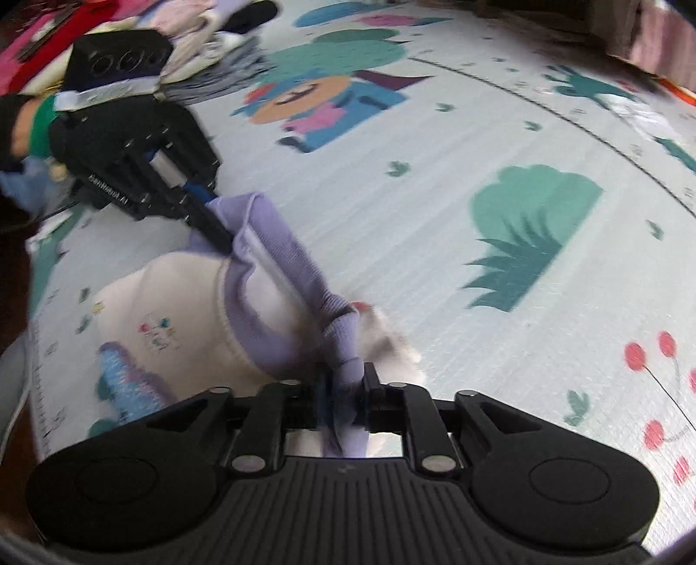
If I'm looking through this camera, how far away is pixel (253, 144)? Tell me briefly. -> The camera sees pixel (253, 144) at a depth of 39.0cm.
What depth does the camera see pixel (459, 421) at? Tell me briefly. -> The distance between the lens and pixel (459, 421) is 8.3cm.
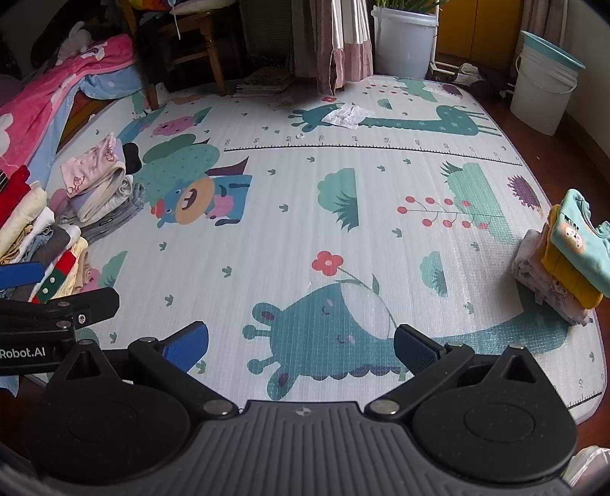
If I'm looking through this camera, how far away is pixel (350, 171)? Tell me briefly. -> The camera sees pixel (350, 171) at a depth of 73.2cm.
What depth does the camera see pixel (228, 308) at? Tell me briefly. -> The distance between the lens and pixel (228, 308) is 53.2cm.
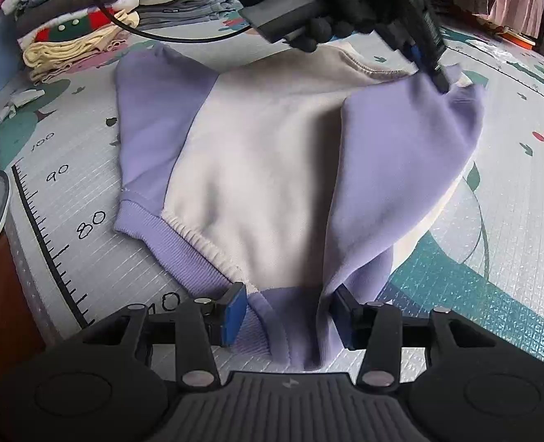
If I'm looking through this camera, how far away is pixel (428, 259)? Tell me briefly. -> The camera sees pixel (428, 259) at a depth of 19.0cm.
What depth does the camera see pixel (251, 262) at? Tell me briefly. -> The distance between the lens and pixel (251, 262) is 18.9cm.
